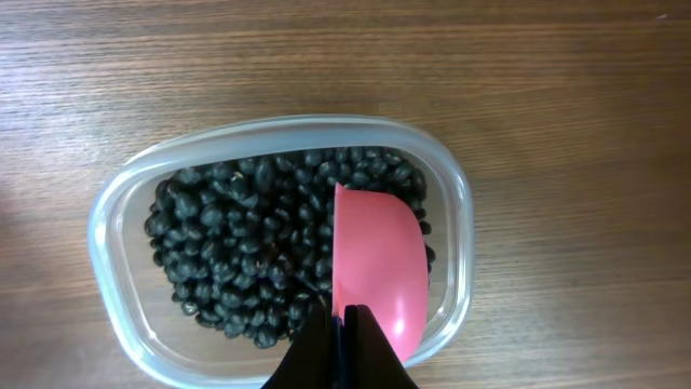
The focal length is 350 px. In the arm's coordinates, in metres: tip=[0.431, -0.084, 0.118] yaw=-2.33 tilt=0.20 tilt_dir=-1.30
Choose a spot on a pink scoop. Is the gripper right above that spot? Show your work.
Pink scoop: pixel (380, 259)
Spot straight below the gripper: (336, 290)
Error right in the picture ≈ 0.016 m
Error up in the picture ≈ 0.007 m
Picture right, in the arm's axes = (cos(yaw), sin(yaw)) = (cos(-2.33), sin(-2.33)) = (-0.688, -0.725)
Picture up, in the arm's axes = (-sin(yaw), cos(yaw)) = (0.725, -0.688)
Move = error right × picture right + error up × picture up = 0.016 × (-0.688, -0.725) + 0.007 × (0.725, -0.688) = (-0.006, -0.016) m
New position = tip + move = (0.431, -0.084) + (-0.006, -0.016) = (0.425, -0.100) m
Distance to move = √((-0.006)² + (-0.016)²) = 0.017 m
Lined up (within 0.02 m)? 0.017 < 0.02, so yes
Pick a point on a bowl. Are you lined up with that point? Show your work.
Bowl: pixel (186, 352)
Spot straight below the gripper: (336, 290)
Error right in the picture ≈ -0.068 m
Error up in the picture ≈ -0.059 m
Picture right, in the arm's axes = (cos(yaw), sin(yaw)) = (cos(-2.33), sin(-2.33)) = (-0.688, -0.725)
Picture up, in the arm's axes = (-sin(yaw), cos(yaw)) = (0.725, -0.688)
Move = error right × picture right + error up × picture up = -0.068 × (-0.688, -0.725) + (-0.059) × (0.725, -0.688) = (0.004, 0.090) m
New position = tip + move = (0.431, -0.084) + (0.004, 0.090) = (0.435, 0.006) m
Distance to move = √(0.004² + 0.090²) = 0.090 m
Lined up (within 0.02 m)? 0.090 ≥ 0.02, so no
